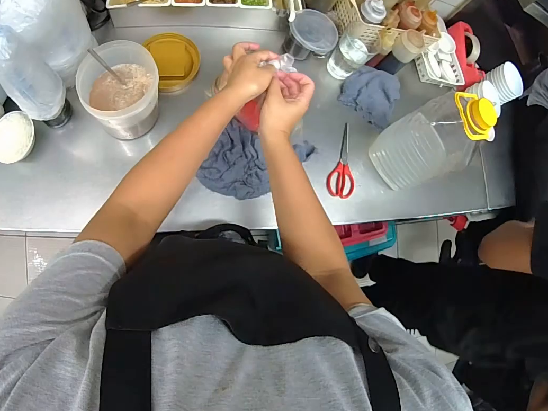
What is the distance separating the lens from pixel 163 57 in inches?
23.92

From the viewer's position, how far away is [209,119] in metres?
0.405

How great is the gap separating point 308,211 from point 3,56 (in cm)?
47.4

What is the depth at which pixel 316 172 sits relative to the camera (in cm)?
68.3

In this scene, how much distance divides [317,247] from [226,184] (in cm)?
25.3

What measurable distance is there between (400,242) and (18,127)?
166.3 centimetres

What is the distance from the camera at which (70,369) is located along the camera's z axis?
0.145 metres

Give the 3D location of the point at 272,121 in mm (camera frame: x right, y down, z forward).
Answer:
(-2, -124, 472)

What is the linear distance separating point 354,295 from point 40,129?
65.4 cm

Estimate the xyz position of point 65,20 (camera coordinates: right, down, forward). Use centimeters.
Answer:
(-35.0, -31.5, 40.4)

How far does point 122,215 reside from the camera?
326 millimetres

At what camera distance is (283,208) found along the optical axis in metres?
0.455

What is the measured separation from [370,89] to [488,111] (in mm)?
323

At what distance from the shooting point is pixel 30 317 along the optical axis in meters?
0.163

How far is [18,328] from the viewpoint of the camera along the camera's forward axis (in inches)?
5.93

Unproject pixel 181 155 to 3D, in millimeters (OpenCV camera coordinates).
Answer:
(-110, -60, 379)

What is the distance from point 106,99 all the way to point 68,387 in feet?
1.691

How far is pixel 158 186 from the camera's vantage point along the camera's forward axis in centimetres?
35.7
